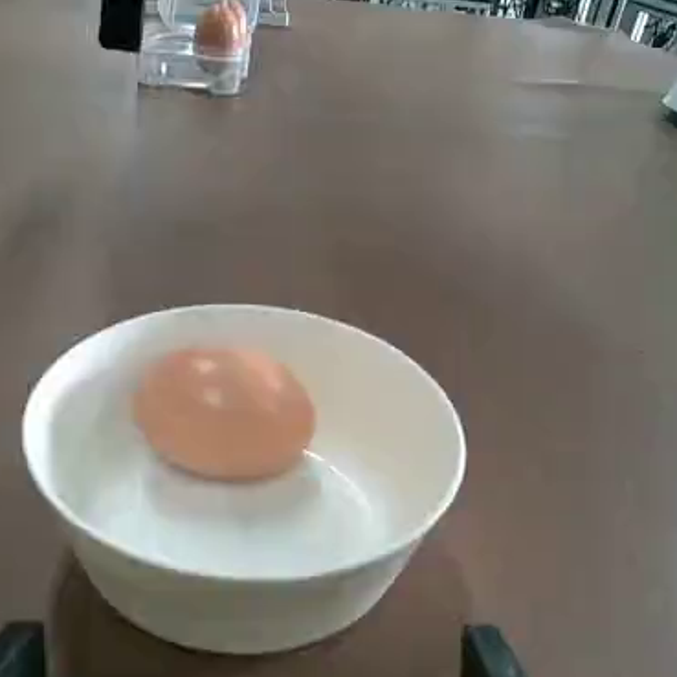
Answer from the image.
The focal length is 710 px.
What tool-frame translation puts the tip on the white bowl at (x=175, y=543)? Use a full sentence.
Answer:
The TCP reaches the white bowl at (x=175, y=543) after a tool-frame translation of 2.7 centimetres left, 0.4 centimetres up and 4.7 centimetres forward.
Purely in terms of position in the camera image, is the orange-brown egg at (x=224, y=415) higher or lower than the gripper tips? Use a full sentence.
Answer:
The orange-brown egg at (x=224, y=415) is higher in the camera image.
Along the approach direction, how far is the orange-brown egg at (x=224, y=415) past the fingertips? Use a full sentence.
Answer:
For the fingertips to be even with the orange-brown egg at (x=224, y=415), the arm must advance 5.7 centimetres.
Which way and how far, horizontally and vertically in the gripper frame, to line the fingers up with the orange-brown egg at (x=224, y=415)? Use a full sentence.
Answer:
Aligning the claw with the orange-brown egg at (x=224, y=415) in the end effector's frame takes 1.3 centimetres left and 4.0 centimetres up.
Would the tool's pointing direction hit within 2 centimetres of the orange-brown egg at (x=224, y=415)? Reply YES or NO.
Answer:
NO
